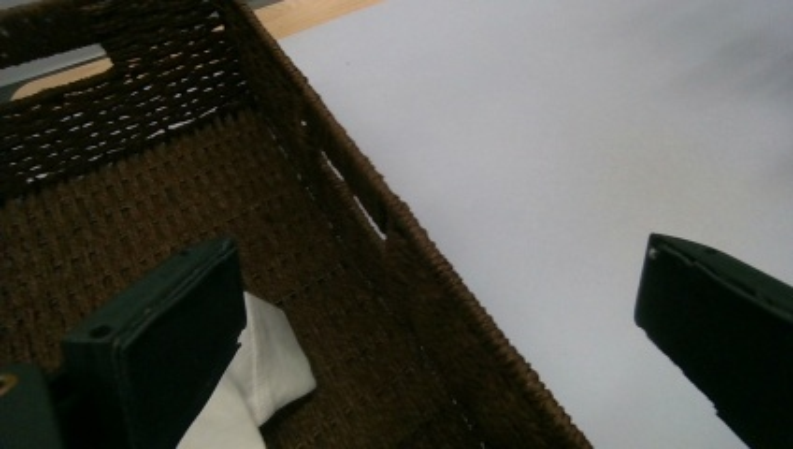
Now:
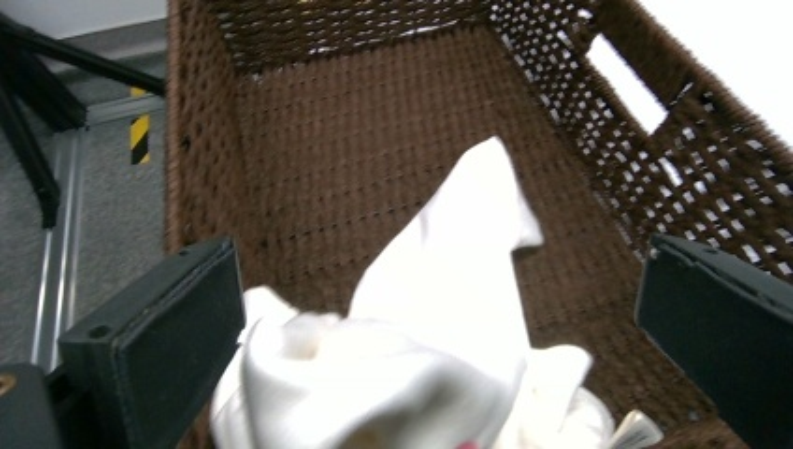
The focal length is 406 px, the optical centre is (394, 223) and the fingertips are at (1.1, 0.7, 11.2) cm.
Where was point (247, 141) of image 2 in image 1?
out of view
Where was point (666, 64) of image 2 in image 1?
[364, 189]
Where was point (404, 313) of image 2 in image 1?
out of view
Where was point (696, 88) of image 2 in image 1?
[391, 221]
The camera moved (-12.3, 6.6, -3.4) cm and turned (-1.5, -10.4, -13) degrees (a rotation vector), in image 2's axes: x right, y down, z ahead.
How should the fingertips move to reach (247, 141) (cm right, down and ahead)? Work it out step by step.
Match in image 1: out of view, so can't triangulate
Depth by eye: about 32.9 cm
Right of the camera = (x - centre x) * depth / focal length = (247 - 394) * 32.9 / 406 = -11.9 cm
Down from the camera = (y - centre y) * depth / focal length = (141 - 223) * 32.9 / 406 = -6.6 cm
Offset = (right, down, depth) - fingertips = (-11.9, -6.6, 32.9) - (1.1, 0.7, 11.2) = (-13.0, -7.3, 21.7) cm
Between the fingers? no
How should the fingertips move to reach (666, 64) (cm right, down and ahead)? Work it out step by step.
Match in image 1: (364, 189)
Lens distortion: small
Corrected for the turn = (364, 189) rotated by (1.5, 10.4, 13) degrees = (447, 181)
Shift in x = 447 - 666 = -219 px
Pixels from centre = 447 - 394 = 53 px
Depth = (focal length * move right - pixels from centre * move ahead) / shift = (406 * (-12.3) - 53 * (-3.4)) / (-219) = (-4993.8 - (-180.2)) / (-219) = -4813.6 / (-219) = 22.0 cm
Right of the camera: about 14.9 cm
Down from the camera: about -8.7 cm
Offset = (right, down, depth) - fingertips = (14.9, -8.7, 22.0) - (1.1, 0.7, 11.2) = (13.8, -9.4, 10.8) cm
Between the fingers? no
